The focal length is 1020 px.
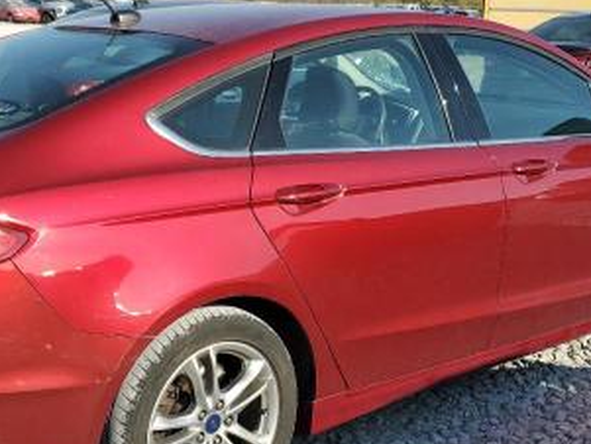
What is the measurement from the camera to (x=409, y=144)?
3.69 meters

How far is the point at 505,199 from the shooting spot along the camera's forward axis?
12.8ft

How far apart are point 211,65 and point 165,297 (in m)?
0.80

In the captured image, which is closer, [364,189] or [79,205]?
[79,205]

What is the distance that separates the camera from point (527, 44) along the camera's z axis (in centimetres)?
439

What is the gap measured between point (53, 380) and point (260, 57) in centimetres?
127

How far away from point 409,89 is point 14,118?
1505 millimetres

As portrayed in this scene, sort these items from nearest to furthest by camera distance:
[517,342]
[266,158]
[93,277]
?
[93,277] < [266,158] < [517,342]

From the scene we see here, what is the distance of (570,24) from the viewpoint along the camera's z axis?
13351mm

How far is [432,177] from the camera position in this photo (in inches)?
144

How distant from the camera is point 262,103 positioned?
3.31 m

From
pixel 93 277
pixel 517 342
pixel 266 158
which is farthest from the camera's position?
pixel 517 342

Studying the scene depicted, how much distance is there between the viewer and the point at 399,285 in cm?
357

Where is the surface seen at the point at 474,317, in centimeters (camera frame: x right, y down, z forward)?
(67, 36, 389)

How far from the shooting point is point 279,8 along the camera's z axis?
3930 mm

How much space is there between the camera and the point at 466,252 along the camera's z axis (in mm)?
3775

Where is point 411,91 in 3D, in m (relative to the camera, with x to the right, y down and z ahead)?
(0.42, -0.48, 3.83)

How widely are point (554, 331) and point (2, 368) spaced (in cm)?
253

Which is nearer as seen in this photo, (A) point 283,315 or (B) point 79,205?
(B) point 79,205

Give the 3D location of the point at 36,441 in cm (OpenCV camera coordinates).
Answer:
(-72, 61, 277)

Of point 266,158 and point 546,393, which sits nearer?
point 266,158

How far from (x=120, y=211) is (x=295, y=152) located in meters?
0.73

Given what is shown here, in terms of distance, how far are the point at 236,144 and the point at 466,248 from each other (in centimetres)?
104
